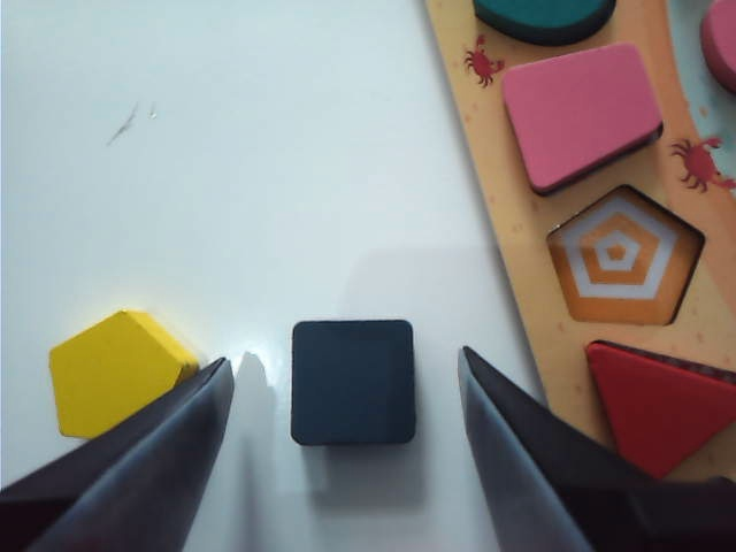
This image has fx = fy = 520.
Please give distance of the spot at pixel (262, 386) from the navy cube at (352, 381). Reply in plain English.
~0.029 m
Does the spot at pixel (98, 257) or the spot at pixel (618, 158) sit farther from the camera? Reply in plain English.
Probably the spot at pixel (98, 257).
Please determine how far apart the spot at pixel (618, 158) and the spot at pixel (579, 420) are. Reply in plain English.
roughly 0.067 m
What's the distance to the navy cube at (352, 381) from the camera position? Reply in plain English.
Roughly 0.134 m from the viewpoint.
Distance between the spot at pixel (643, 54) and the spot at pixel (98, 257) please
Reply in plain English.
The distance is about 0.157 m.
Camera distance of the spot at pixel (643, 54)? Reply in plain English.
0.132 m from the camera.
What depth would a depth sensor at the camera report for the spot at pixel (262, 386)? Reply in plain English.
0.147 m.
